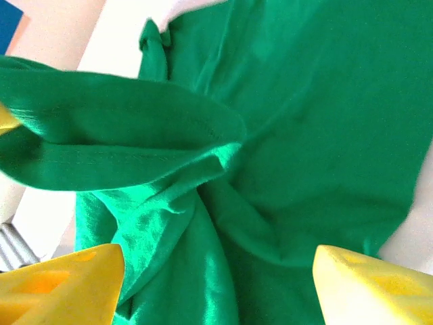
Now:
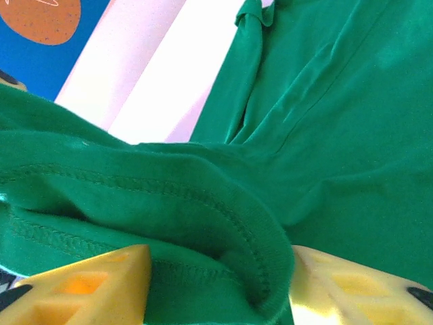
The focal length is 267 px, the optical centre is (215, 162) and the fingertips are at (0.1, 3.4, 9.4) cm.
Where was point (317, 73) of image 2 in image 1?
[212, 70]
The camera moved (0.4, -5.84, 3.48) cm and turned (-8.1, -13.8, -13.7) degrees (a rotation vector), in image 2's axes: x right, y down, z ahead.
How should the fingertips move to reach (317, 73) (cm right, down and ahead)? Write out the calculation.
Same point in image 1: (212, 70)
Lens distortion: small
Without the rotation = (212, 70) rotated by (8.1, 13.8, 13.7) degrees = (308, 31)
Shift in y = 31 - 73 = -42 px
Pixels from centre = 31 - 162 = -131 px
Depth = (focal length × move down - pixels from centre × move ahead) / shift = (267 × (-5.84) - (-131) × 3.48) / (-42) = (-1559.28 - (-455.88)) / (-42) = -1103.4 / (-42) = 26.3 cm
Right of the camera = (x - centre x) × depth / focal length = (317 - 215) × 26.3 / 267 = 10.0 cm
Down from the camera = (y - centre y) × depth / focal length = (73 - 162) × 26.3 / 267 = -8.8 cm
Offset = (right, down, depth) - fingertips = (10.0, -8.8, 26.3) - (0.1, 3.4, 9.4) = (9.9, -12.2, 16.9) cm
If I closed now, would that point be between the fingertips? no
